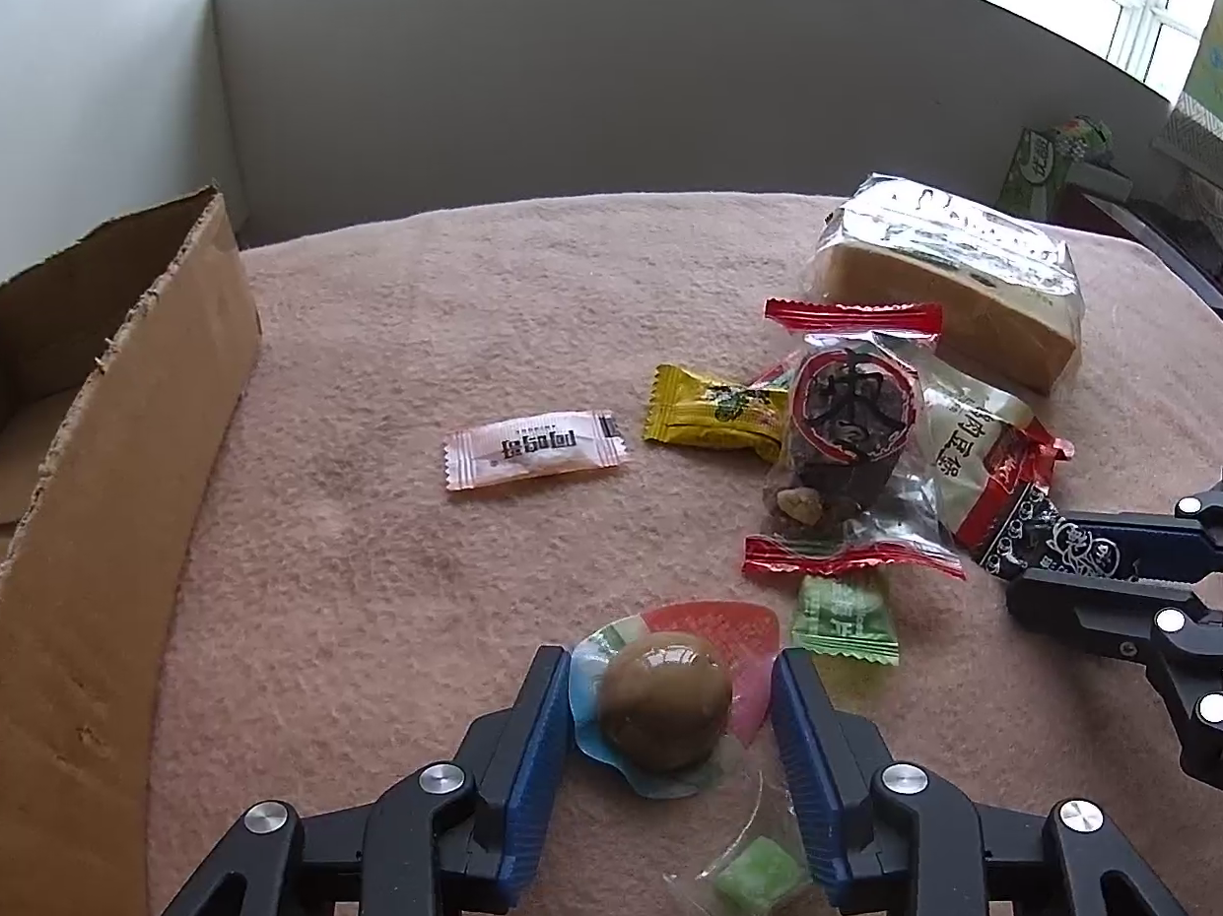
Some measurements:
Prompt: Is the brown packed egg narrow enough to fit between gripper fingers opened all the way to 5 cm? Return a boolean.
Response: true

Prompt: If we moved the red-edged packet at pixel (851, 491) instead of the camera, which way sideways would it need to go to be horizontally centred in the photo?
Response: left

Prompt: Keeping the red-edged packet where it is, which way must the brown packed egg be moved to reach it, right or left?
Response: right

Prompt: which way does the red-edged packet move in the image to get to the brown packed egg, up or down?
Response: down

